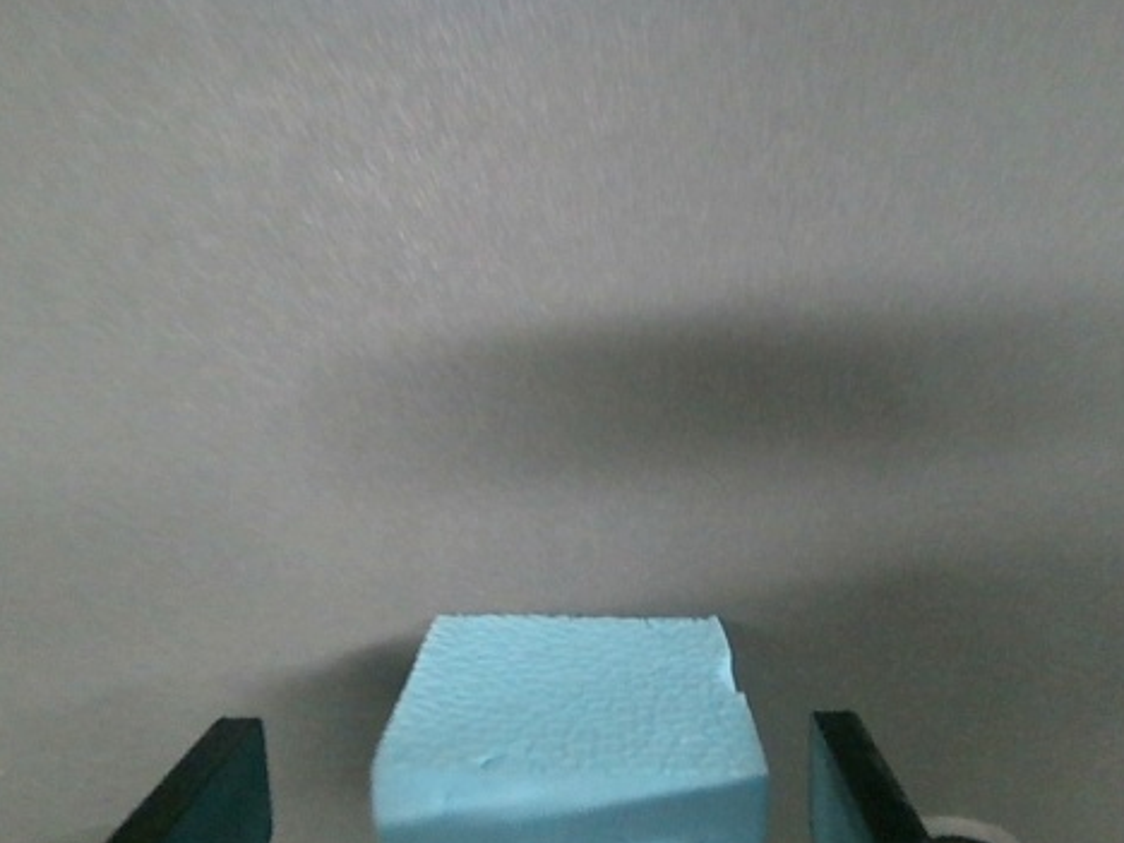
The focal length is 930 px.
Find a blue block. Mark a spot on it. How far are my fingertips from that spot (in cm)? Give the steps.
Where the fingertips would meet: at (542, 775), depth ≈ 16.4 cm
Blue block: at (570, 762), depth ≈ 13.6 cm
Forward = object depth - fingertip depth = 13.6 - 16.4 = -2.8 cm
Right of the fingertips ≈ 0.6 cm
Down from the fingertips ≈ -1.2 cm
Distance = √(forward² + right² + down²) = √((-2.8)² + 0.6² + (-1.2)²) = 3.1 cm
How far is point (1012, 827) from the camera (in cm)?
19.2
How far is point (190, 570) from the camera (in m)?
0.184
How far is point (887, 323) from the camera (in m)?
0.175
